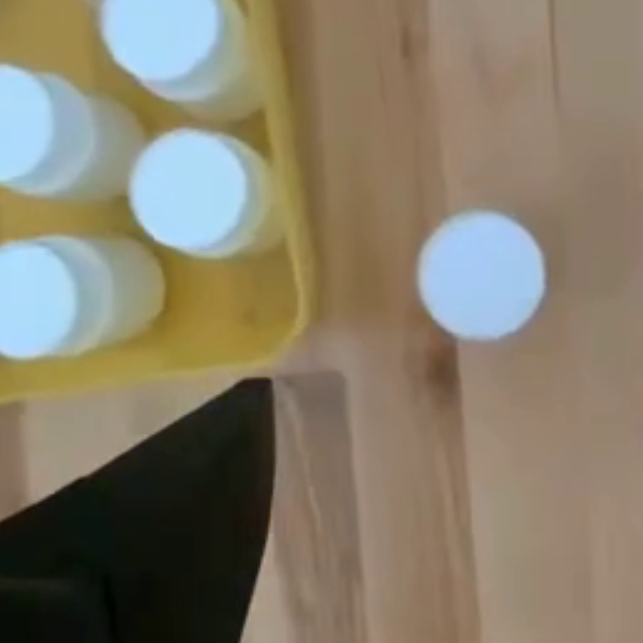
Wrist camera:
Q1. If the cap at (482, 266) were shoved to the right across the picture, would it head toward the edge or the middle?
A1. the edge

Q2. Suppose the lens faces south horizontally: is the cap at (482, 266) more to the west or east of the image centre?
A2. west

